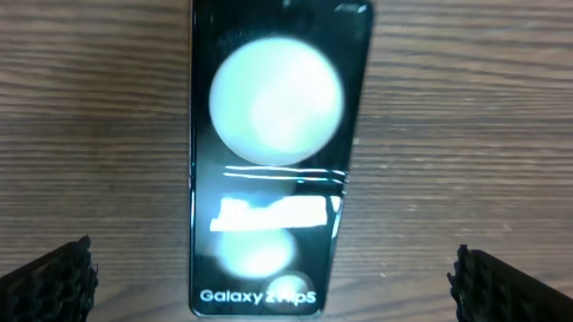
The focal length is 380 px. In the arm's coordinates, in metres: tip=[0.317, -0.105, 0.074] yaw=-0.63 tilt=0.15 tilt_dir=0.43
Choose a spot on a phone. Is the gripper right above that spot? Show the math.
Phone: pixel (277, 152)
Spot straight below the gripper: (263, 150)
Error right in the picture ≈ 0.006 m
Error up in the picture ≈ -0.001 m
Picture right, in the arm's axes = (cos(yaw), sin(yaw)) = (cos(-0.63), sin(-0.63)) = (0.808, -0.589)
Picture up, in the arm's axes = (-sin(yaw), cos(yaw)) = (0.589, 0.808)
Move = error right × picture right + error up × picture up = 0.006 × (0.808, -0.589) + (-0.001) × (0.589, 0.808) = (0.004, -0.004) m
Target = tip + move = (0.317, -0.105) + (0.004, -0.004) = (0.321, -0.109) m
Length of the move = √(0.004² + (-0.004)²) = 0.006 m
Lined up (within 0.02 m)? 0.006 < 0.02, so yes
